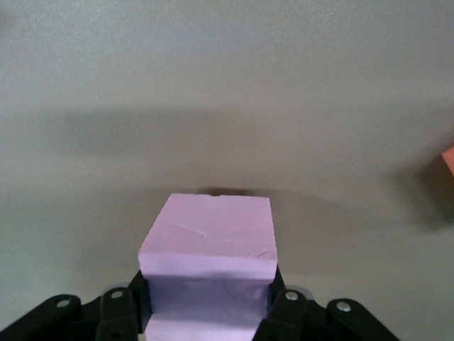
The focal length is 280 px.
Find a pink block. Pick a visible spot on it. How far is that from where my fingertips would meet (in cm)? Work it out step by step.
Where the fingertips would meet: at (211, 277), depth ≈ 16.4 cm
Pink block: at (208, 255), depth ≈ 12.6 cm
Ahead = object depth - fingertip depth = 12.6 - 16.4 = -3.8 cm
Right of the fingertips ≈ 0.1 cm
Down from the fingertips ≈ -2.5 cm
Distance = √(ahead² + right² + down²) = √((-3.8)² + 0.1² + (-2.5)²) = 4.5 cm
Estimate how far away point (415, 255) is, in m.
0.20
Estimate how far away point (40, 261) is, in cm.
23.8
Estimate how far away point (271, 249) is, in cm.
13.2
